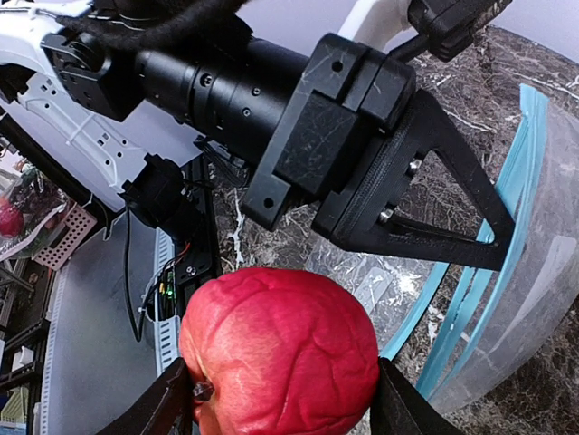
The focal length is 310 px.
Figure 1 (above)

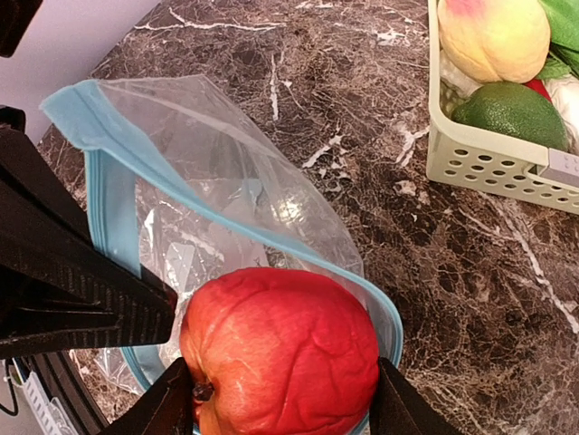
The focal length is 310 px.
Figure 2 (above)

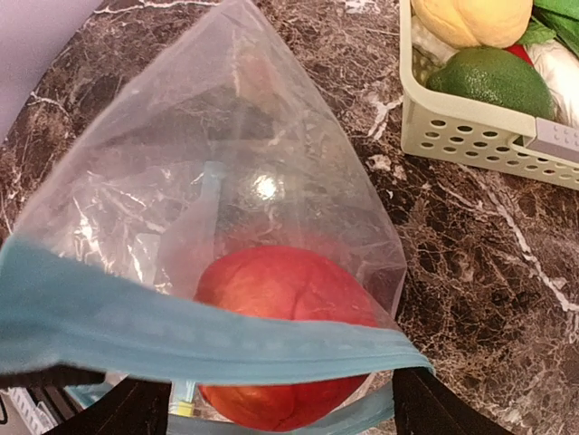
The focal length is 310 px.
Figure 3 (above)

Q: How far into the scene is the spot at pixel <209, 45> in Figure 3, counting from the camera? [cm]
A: 25.8 cm
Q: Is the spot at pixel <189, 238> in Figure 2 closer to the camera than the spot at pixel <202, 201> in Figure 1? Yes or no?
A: yes
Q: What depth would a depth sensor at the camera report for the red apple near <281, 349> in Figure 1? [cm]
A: 6.9 cm
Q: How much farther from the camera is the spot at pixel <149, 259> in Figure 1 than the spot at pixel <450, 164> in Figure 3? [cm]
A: 32.4 cm
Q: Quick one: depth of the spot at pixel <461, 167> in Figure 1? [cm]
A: 9.9 cm
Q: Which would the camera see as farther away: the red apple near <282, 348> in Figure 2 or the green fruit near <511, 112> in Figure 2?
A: the green fruit
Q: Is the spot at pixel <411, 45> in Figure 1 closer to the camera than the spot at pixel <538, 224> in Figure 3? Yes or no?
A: yes
